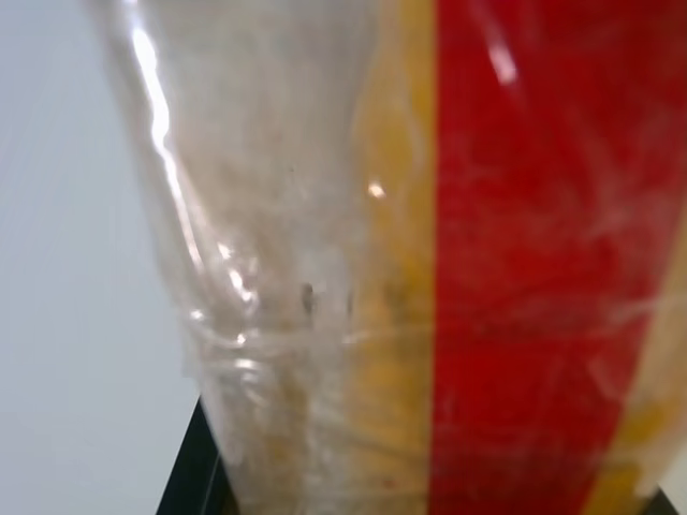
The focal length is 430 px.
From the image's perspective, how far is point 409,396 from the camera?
0.330ft

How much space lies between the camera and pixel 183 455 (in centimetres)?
7.0

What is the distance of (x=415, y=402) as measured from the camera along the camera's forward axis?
98 mm
